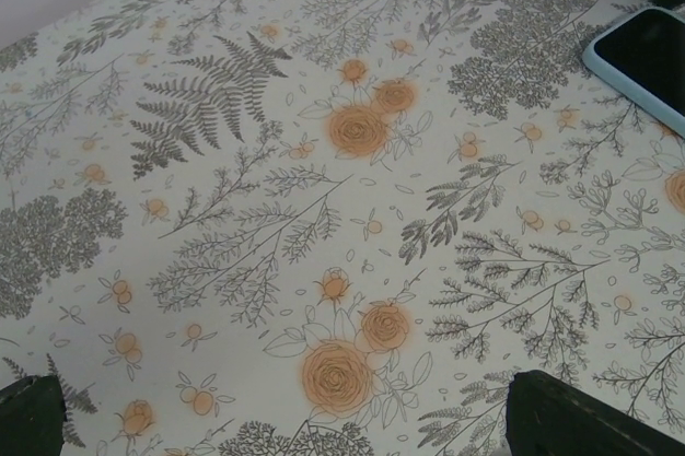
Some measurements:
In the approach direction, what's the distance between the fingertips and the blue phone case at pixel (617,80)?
27.7 cm
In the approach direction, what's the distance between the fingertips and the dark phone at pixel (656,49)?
29.0 cm
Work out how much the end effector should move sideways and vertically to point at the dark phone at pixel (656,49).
right 26.8 cm, then up 4.7 cm
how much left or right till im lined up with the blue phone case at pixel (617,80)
right 23.9 cm
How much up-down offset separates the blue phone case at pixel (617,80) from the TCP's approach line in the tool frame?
up 2.7 cm
